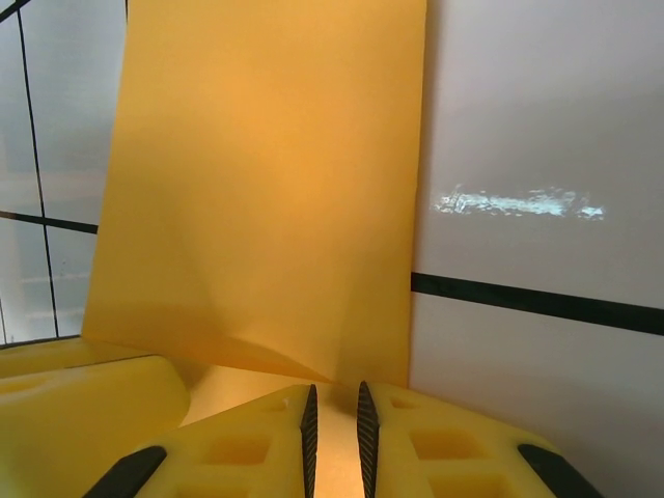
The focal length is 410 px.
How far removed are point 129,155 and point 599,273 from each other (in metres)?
0.14

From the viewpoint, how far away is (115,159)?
14.0 centimetres

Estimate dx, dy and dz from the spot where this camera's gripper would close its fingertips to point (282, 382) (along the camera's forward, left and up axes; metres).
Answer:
(0.013, 0.015, 0.001)

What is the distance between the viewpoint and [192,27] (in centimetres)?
11.0

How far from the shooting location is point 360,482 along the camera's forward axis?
9.7cm

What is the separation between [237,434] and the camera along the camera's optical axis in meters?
0.07

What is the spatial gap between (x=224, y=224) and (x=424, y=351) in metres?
0.06

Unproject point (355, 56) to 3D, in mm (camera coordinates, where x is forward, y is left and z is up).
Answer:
(83, -5, 40)

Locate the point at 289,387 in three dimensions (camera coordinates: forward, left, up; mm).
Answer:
(85, 9, -28)

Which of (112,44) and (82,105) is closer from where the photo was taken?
(112,44)

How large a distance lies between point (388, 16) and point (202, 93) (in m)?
0.06

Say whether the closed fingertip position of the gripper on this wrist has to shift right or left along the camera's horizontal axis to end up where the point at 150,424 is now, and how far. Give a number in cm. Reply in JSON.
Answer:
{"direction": "left", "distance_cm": 4.5}

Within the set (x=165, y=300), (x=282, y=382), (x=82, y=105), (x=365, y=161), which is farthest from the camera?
(x=82, y=105)

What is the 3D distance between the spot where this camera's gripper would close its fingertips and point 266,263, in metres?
0.04

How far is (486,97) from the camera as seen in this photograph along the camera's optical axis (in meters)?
0.07

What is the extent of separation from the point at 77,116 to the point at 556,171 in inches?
7.03

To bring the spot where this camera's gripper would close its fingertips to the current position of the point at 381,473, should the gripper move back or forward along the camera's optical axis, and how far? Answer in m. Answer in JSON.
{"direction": "back", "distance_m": 0.029}

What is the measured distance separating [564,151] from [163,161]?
106 mm

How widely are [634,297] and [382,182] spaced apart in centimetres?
4.7

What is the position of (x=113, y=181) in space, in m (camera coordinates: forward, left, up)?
(0.144, 0.077, 0.026)

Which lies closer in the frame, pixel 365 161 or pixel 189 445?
pixel 189 445

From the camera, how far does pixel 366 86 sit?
0.08 m

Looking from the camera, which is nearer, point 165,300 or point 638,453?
point 638,453

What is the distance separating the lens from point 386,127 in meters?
0.08

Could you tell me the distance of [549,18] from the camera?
0.206ft

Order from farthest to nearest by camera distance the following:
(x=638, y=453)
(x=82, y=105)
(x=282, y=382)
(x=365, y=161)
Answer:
(x=82, y=105), (x=282, y=382), (x=365, y=161), (x=638, y=453)

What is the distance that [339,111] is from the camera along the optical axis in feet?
0.28
